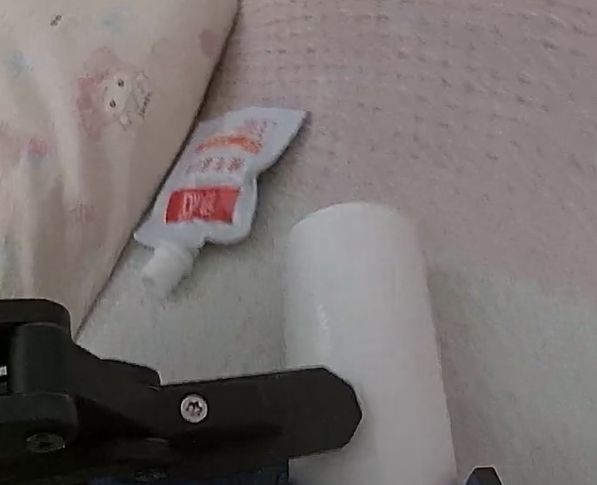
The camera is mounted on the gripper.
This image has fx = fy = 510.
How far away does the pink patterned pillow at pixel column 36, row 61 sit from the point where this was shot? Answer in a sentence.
The range from the camera to the pink patterned pillow at pixel column 36, row 61 is 23.5 centimeters.

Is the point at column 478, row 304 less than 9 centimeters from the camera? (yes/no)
no

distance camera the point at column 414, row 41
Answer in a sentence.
The point at column 414, row 41 appears at a camera distance of 17.9 centimeters.

